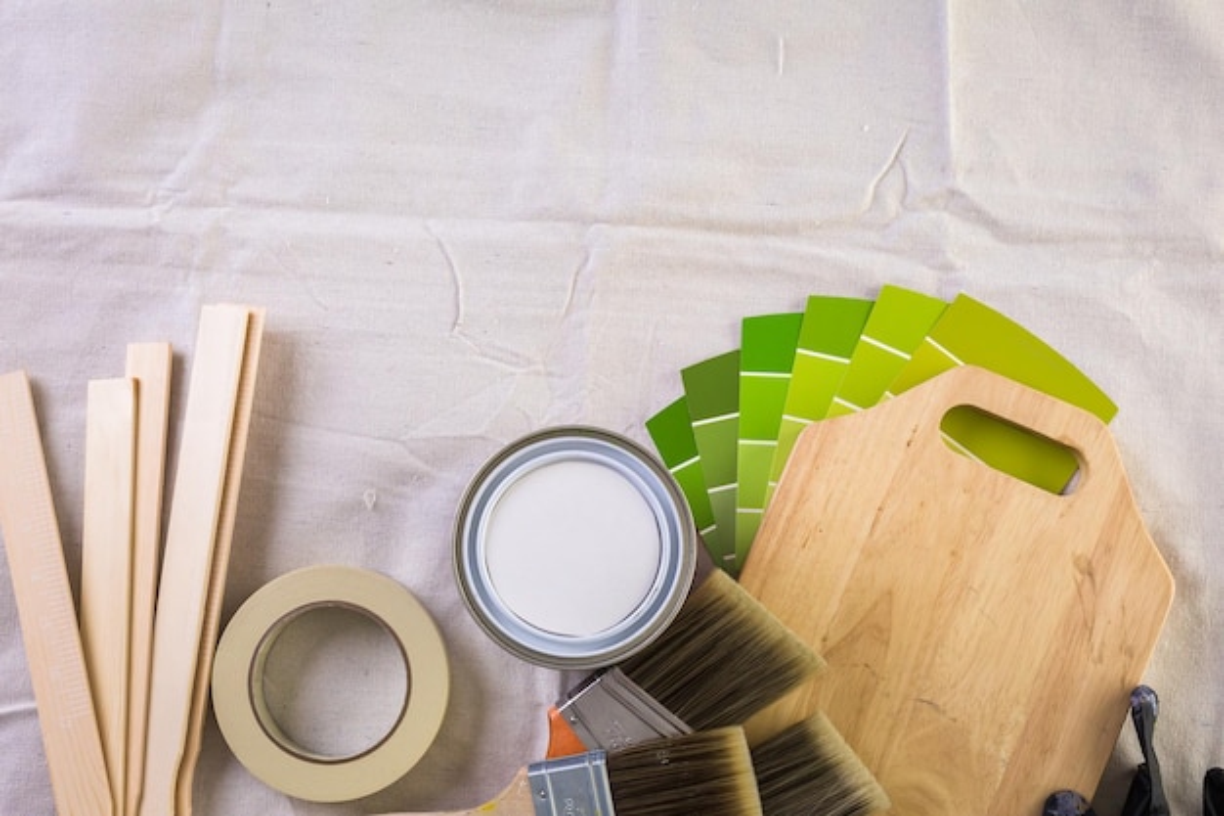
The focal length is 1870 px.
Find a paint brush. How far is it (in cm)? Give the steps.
Position in the image: (687, 674)
Edge pixels: (550, 738), (788, 629)
Size in the image = √((788 - 550)² + (738 - 629)²) = 262 px
Actual size ≈ 11.8 cm
Depth = focal length × actual size / size in the image = 1870 × 11.8 / 262 = 84.2 cm
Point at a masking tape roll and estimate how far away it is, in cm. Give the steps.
Position in the image: (259, 719)
Edge pixels: (235, 754), (423, 609)
Size in the image = √((423 - 235)² + (754 - 609)²) = 237 px
Actual size ≈ 11.0 cm
Depth = focal length × actual size / size in the image = 1870 × 11.0 / 237 = 86.8 cm
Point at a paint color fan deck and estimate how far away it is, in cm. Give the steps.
Position in the image: (849, 380)
Edge pixels: (654, 439), (1068, 361)
Size in the image = √((1068 - 654)² + (439 - 361)²) = 421 px
Actual size ≈ 20.7 cm
Depth = focal length × actual size / size in the image = 1870 × 20.7 / 421 = 91.9 cm
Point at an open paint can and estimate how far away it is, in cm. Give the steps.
Position in the image: (573, 548)
Edge pixels: (493, 458), (655, 636)
Size in the image = √((655 - 493)² + (636 - 458)²) = 241 px
Actual size ≈ 10.8 cm
Depth = focal length × actual size / size in the image = 1870 × 10.8 / 241 = 83.8 cm
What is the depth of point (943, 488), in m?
0.88
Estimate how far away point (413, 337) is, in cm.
92.7
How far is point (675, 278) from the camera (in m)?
0.94
